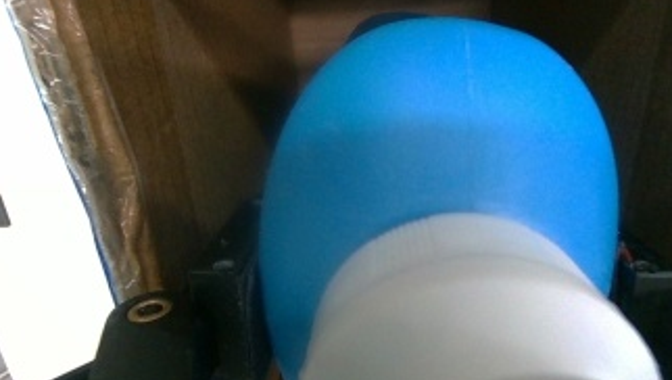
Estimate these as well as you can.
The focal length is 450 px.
Which is more close to camera, pixel (74, 297) or pixel (149, 293)? -> pixel (149, 293)
the white screw cap seen at (468, 316) further from lens than pixel (399, 55)
Write 1 for yes and 0 for no. -> 0
Could you estimate how much farther pixel (65, 349) is from the camera than pixel (572, 170)? (in mm) Leave out the unit. -> 234
Estimate the camera's range to pixel (460, 207). (in mm) Leave out the unit. -> 66
